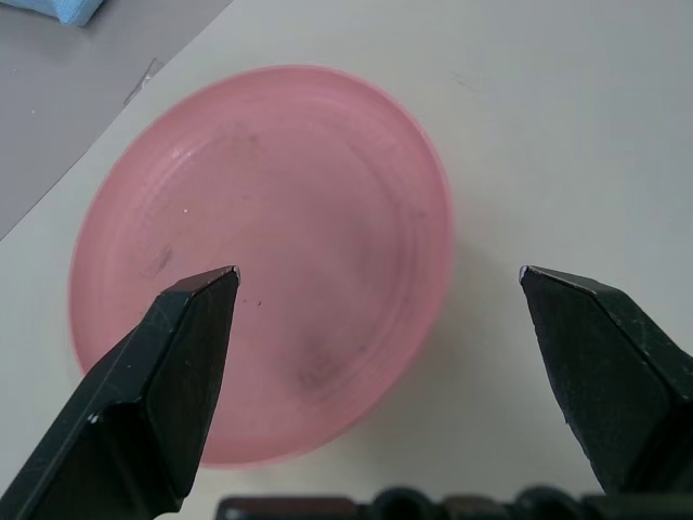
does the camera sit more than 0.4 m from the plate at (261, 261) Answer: no
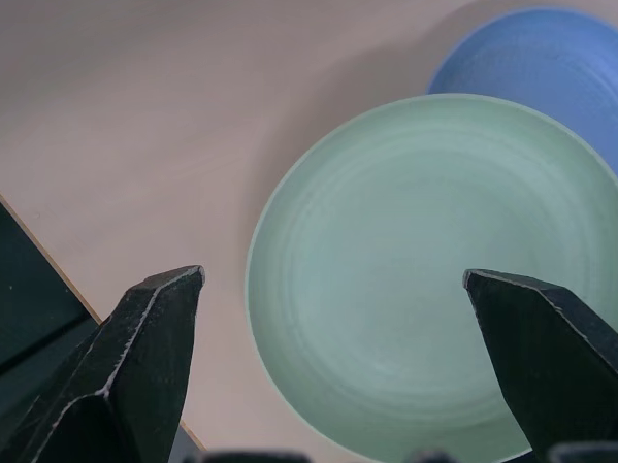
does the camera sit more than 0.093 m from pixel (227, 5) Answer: yes
